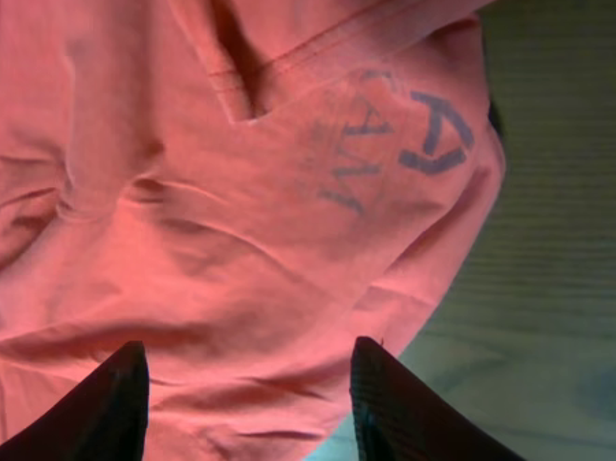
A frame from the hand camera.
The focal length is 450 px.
What's the along-axis gap between the gripper tips and the T-shirt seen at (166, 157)?
(a) 19.7 inches
(b) 10.4 inches
(c) 5.5 inches
c
In the wrist cam, what up/down offset separates the end effector's pointing axis from the T-shirt?
0.2 inches up
Q: lateral offset of the T-shirt from the end effector's fingertips.
(a) 1.6 inches to the left
(b) 1.6 inches to the right
a
